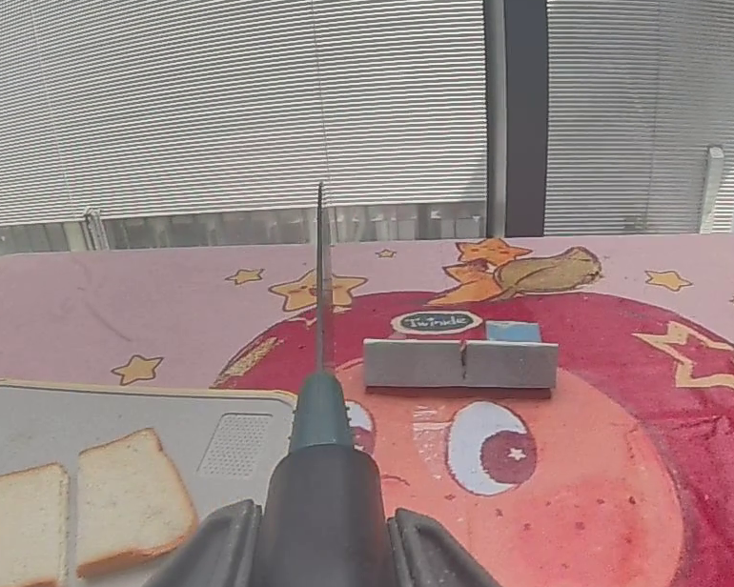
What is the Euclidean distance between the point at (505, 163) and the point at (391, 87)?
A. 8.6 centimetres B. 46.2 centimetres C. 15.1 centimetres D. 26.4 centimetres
D
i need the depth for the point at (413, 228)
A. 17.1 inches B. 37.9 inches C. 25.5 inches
B
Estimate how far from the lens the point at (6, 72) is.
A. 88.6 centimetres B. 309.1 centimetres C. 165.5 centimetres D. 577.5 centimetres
A
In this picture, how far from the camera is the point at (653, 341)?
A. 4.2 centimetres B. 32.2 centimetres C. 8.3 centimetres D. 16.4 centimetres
B
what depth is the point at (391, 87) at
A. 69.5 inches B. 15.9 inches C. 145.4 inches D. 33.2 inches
D
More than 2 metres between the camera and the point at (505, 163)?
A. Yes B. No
B
